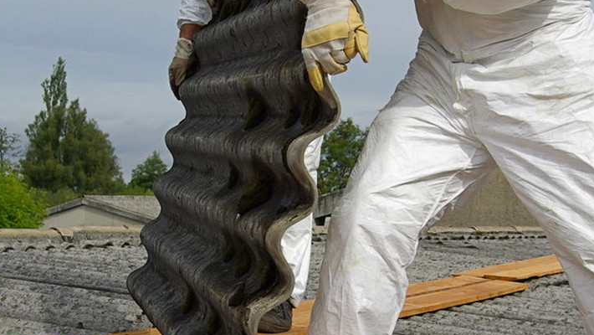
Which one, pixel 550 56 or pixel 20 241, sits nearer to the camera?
pixel 550 56

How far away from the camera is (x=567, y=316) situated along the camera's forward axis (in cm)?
472

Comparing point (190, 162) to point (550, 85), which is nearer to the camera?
point (550, 85)

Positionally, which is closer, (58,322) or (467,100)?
(467,100)

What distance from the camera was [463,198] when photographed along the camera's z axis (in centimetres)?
269

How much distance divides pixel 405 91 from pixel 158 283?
1321mm

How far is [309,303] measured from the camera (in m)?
4.56

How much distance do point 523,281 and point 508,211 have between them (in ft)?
30.8

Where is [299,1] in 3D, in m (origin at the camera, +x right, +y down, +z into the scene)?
(0.00, -0.42, 2.57)

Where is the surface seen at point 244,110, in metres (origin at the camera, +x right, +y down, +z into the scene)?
(-0.15, -0.16, 2.83)

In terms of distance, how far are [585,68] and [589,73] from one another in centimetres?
2

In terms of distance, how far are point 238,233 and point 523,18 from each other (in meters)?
0.88

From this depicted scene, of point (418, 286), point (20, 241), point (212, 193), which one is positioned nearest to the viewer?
point (212, 193)

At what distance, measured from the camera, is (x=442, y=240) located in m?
9.17

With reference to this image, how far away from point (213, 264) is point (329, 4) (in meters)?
0.82

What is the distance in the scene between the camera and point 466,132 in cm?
257

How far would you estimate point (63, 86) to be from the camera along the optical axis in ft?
203

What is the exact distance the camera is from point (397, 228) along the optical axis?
245cm

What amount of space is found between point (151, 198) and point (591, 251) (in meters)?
36.4

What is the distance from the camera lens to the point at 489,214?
15403 millimetres

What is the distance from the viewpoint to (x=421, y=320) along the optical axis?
14.5 ft

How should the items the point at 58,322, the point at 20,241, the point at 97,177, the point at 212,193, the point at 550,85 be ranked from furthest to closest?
the point at 97,177 > the point at 20,241 > the point at 58,322 > the point at 212,193 > the point at 550,85

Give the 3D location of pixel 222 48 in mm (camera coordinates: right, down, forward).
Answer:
(-237, -381, 3246)
